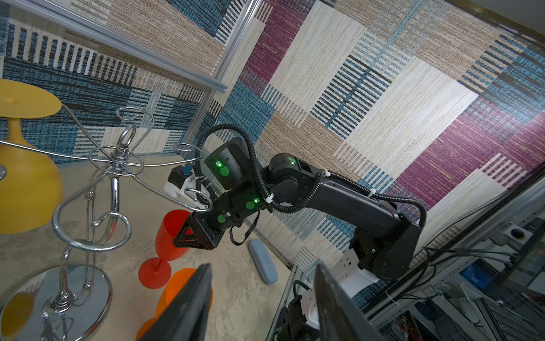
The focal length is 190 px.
Q: How far away from the viewer does pixel (476, 135) sit?
A: 55 centimetres.
Q: I need the actual distance from pixel (121, 45) to pixel (476, 135), not the on-screen one.
A: 96 centimetres.
Q: Please report the distance between the lens and pixel (125, 308).
A: 39 centimetres.
Q: how far is it pixel (414, 34) to pixel (273, 184)
A: 64 centimetres.
Q: Compare the depth of pixel (414, 34) and pixel (121, 45); which is closer to the camera?
A: Pixel (121, 45).
Q: What's the distance to pixel (422, 47) from the camera position?
A: 56 centimetres.
